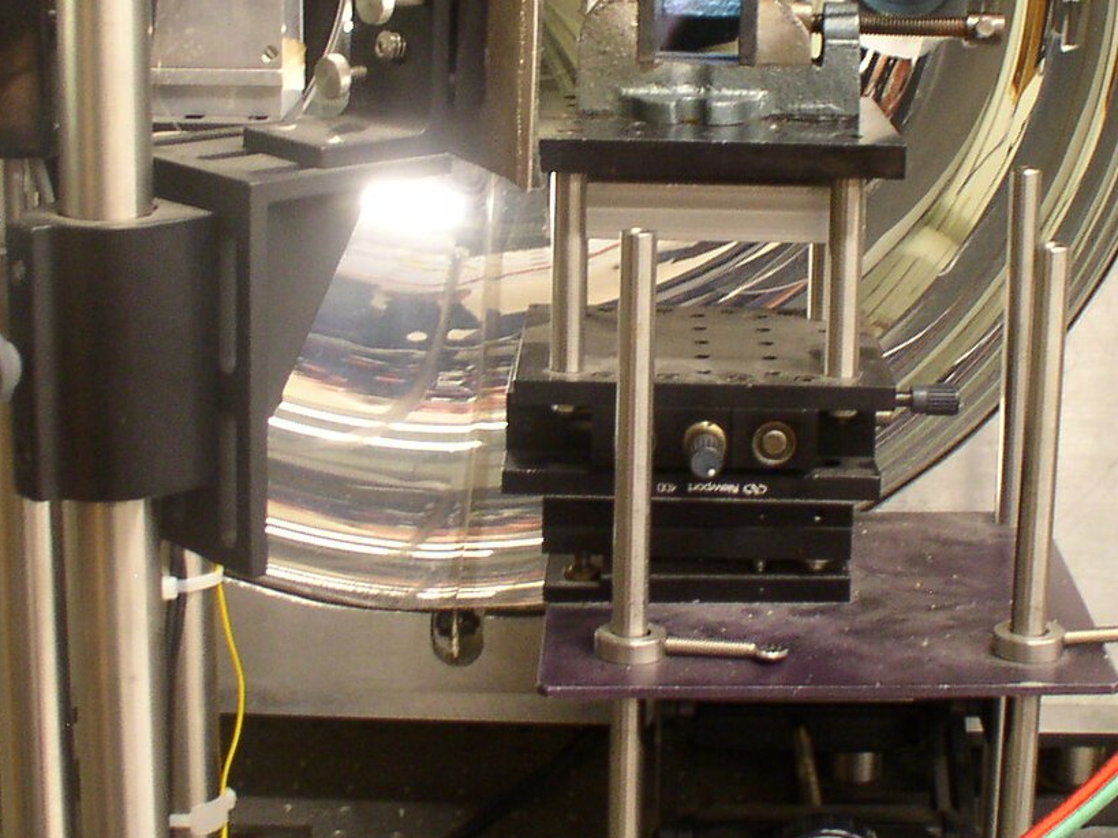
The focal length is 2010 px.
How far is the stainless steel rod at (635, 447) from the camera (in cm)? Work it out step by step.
Edge pixels: (629, 228), (629, 664)
True size ≈ 23.7 cm
Size in the image = 664 - 228 = 436 px
Distance from the camera = focal length * true size / size in the image = 2010 * 23.7 / 436 = 109.3 cm
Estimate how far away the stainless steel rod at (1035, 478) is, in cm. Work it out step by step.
Edge pixels: (1064, 247), (1019, 664)
True size ≈ 23.1 cm
Size in the image = sqrt((1064 - 1019)^2 + (664 - 247)^2) = 419 px
Distance from the camera = focal length * true size / size in the image = 2010 * 23.1 / 419 = 110.8 cm
